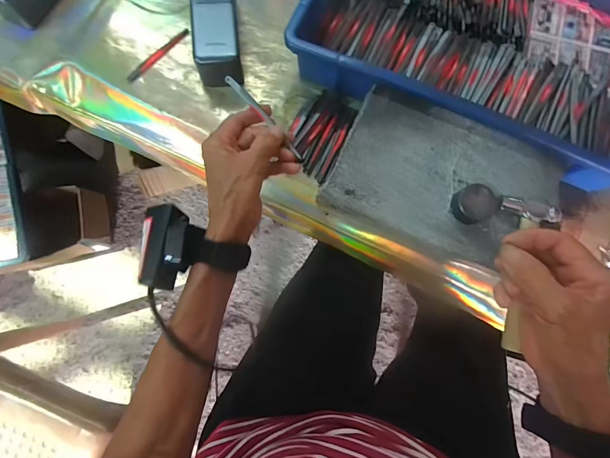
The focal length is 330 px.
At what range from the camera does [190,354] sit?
0.27 metres

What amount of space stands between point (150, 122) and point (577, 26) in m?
0.58

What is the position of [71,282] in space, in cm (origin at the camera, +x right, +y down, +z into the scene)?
(-60.8, 14.0, 87.4)

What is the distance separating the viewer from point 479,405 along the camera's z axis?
0.43 metres

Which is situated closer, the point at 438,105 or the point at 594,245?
the point at 438,105

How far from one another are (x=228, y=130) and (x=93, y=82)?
0.25m

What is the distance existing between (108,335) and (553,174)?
98.5 centimetres

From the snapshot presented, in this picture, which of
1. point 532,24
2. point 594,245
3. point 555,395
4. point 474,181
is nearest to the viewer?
point 555,395

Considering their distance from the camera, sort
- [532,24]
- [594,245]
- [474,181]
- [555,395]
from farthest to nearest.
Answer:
[532,24] > [594,245] > [474,181] > [555,395]

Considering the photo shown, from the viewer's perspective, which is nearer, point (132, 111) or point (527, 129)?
point (527, 129)

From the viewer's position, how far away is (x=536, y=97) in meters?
0.40

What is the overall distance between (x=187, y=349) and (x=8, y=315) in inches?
33.77

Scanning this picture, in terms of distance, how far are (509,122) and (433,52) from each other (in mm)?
127

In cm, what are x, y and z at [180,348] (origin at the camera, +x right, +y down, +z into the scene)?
(-9.9, 9.5, 26.7)

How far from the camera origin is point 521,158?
36.4 centimetres

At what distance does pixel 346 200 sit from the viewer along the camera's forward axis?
35.1 cm

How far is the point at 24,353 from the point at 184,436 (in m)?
0.81

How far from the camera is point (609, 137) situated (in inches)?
16.13

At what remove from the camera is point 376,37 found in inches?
16.23

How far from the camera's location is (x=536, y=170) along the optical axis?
0.36 m

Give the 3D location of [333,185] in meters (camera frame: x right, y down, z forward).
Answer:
(0.030, -0.046, 0.354)

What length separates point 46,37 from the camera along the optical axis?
43.9cm
